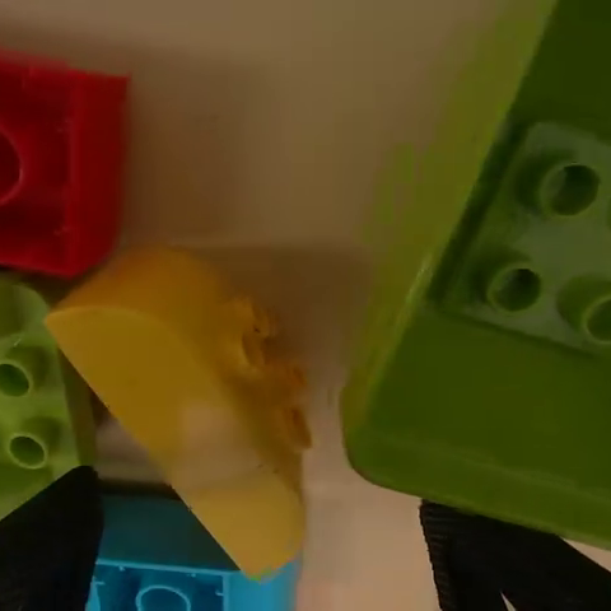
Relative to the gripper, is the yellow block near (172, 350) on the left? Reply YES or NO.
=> YES
